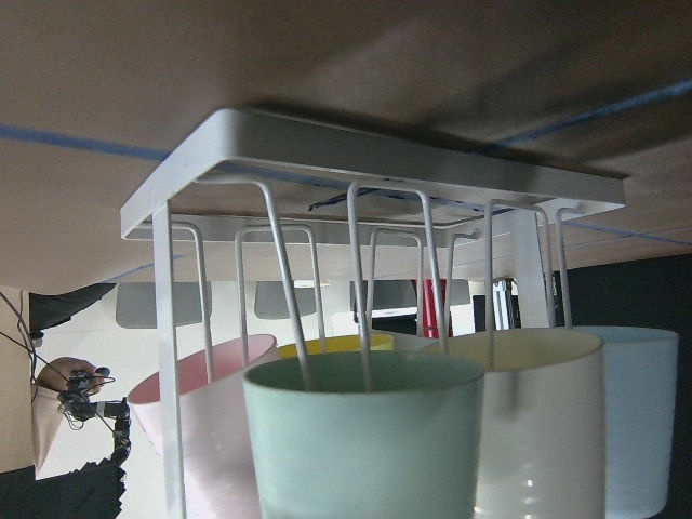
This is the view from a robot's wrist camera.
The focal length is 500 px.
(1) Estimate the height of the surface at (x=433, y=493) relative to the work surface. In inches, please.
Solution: 4.3 inches
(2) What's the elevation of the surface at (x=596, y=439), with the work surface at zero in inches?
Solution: 4.5 inches
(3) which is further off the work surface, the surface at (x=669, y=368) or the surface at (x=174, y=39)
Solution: the surface at (x=669, y=368)
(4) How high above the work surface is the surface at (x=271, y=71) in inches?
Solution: 0.0 inches
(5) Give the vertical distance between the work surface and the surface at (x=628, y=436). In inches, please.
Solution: 4.9 inches
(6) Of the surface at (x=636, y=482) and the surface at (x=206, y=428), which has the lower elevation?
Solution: the surface at (x=206, y=428)
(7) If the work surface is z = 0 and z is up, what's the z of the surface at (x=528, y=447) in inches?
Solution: 4.4 inches
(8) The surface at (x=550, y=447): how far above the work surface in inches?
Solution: 4.4 inches
